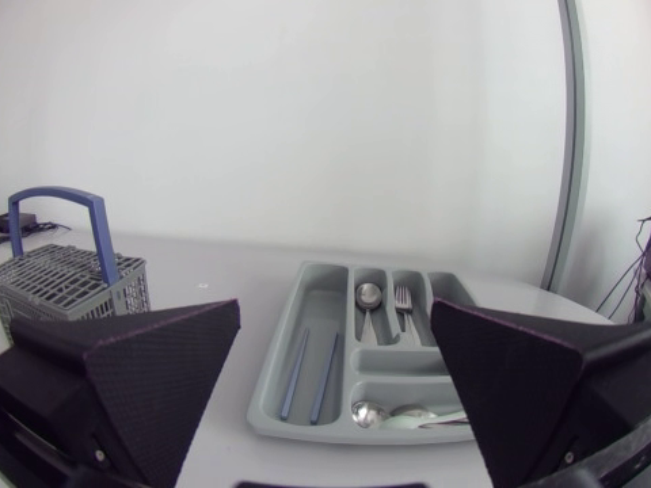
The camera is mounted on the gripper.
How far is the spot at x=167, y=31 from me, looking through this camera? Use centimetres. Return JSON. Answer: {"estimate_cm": 65.6}
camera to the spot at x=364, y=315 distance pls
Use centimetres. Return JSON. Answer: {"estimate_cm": 48.5}
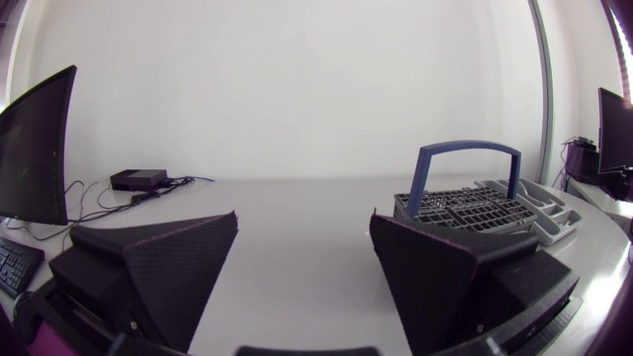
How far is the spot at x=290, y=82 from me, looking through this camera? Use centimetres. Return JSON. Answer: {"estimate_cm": 74.3}
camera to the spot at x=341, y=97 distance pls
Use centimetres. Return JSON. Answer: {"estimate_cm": 75.9}
